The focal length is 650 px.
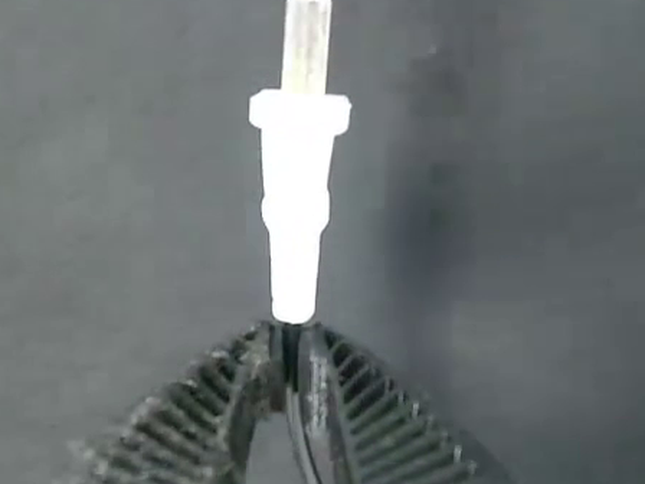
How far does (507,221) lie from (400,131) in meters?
0.04

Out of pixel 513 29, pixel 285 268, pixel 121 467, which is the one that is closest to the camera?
pixel 121 467

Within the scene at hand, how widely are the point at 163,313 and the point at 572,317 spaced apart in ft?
0.36

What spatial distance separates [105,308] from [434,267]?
0.09 meters

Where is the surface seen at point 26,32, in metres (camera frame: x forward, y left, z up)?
(0.161, 0.072, 0.051)

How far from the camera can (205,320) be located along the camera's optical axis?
175 mm

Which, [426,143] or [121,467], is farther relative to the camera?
[426,143]

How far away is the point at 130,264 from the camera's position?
0.17 metres

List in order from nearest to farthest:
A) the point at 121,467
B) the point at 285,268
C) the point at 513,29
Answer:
the point at 121,467 < the point at 285,268 < the point at 513,29

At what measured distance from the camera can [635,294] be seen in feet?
0.57

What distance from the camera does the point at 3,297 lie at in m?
0.17

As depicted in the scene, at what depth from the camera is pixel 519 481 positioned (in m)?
0.18

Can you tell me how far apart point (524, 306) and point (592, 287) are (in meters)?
0.02

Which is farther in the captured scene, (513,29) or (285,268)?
(513,29)

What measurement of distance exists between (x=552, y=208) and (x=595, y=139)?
0.02 m

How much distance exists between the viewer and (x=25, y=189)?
0.552 ft

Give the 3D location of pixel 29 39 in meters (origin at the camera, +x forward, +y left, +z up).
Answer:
(0.161, 0.071, 0.049)

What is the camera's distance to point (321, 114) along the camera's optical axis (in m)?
0.11

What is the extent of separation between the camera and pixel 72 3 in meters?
0.16

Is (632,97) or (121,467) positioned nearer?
(121,467)

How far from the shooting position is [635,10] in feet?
0.52

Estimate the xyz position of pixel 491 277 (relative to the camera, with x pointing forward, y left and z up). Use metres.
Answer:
(0.172, -0.045, -0.009)

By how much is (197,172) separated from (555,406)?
0.12 m
